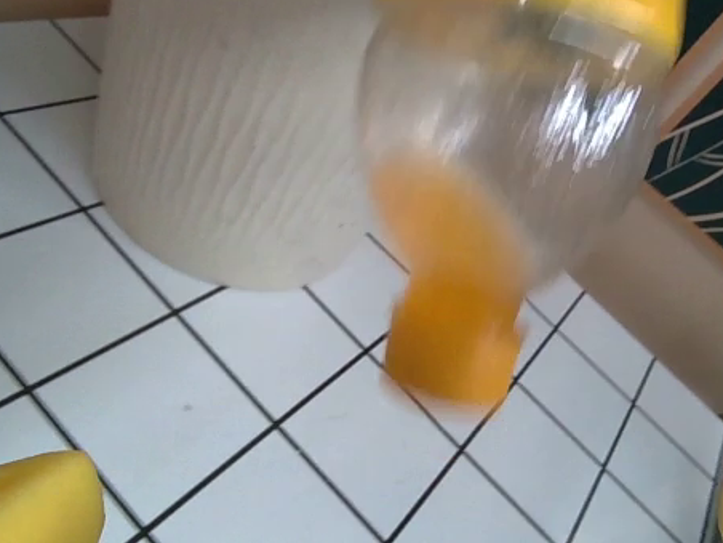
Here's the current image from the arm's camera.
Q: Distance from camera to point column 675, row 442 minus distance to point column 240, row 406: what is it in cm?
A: 17.2
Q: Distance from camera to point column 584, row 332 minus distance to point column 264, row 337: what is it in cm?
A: 17.7
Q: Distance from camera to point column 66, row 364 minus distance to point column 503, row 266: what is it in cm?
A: 24.2
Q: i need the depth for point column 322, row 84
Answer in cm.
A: 30.7
